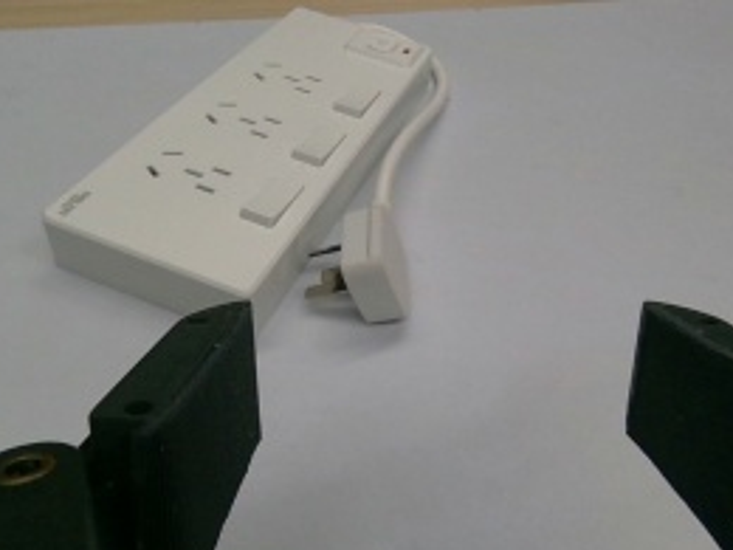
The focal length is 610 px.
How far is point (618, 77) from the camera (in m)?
0.408
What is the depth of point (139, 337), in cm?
22.1
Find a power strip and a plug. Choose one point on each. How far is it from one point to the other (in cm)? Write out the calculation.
Power strip: pixel (193, 224), depth ≈ 22.8 cm
Plug: pixel (370, 275), depth ≈ 21.9 cm
Offset across the image ≈ 7.0 cm
Depth offset = 22.8 − 21.9 = 0.9 cm
Distance = √(offset across the image² + depth offset²) = √(7.0² + 0.9²) = 7.1 cm
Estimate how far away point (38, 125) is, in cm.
28.8
